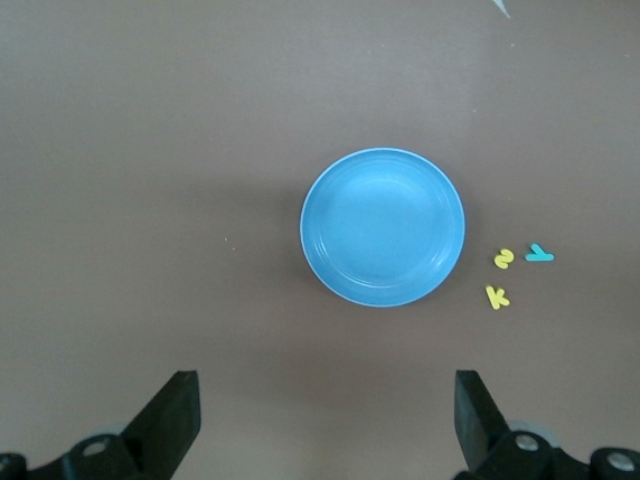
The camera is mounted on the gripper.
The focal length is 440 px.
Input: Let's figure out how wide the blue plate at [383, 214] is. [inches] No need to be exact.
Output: 8 inches
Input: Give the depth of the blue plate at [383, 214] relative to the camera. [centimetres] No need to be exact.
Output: 54 centimetres
